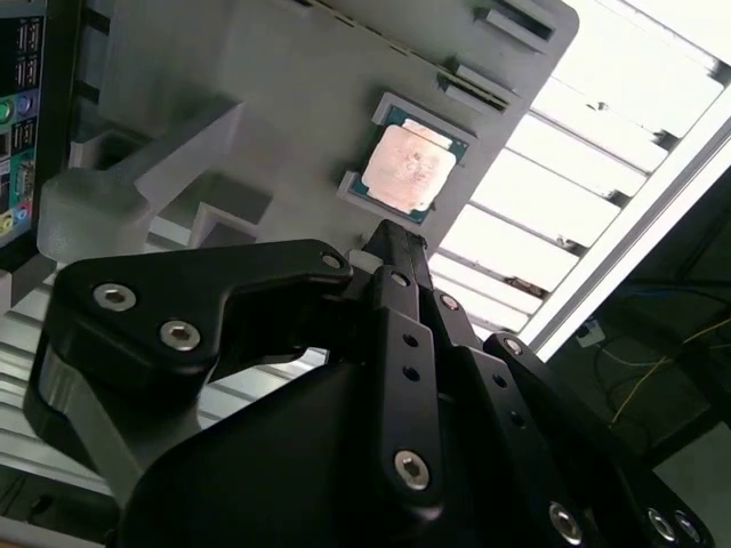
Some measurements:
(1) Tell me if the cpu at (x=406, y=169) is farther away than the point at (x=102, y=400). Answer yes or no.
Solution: yes
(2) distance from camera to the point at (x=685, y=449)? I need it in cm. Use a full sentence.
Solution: The depth at the point at (x=685, y=449) is 157.7 cm.
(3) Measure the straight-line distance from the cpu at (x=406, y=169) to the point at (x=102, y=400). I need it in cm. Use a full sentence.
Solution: Going straight from the cpu at (x=406, y=169) to the point at (x=102, y=400) covers 20.9 cm.
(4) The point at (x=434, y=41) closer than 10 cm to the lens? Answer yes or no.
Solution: no
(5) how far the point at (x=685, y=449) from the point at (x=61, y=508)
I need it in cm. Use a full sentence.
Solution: From the point at (x=685, y=449) to the point at (x=61, y=508) it is 264.1 cm.
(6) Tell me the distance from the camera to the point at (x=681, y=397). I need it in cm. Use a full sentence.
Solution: The point at (x=681, y=397) lies at roughly 147.2 cm from the camera.
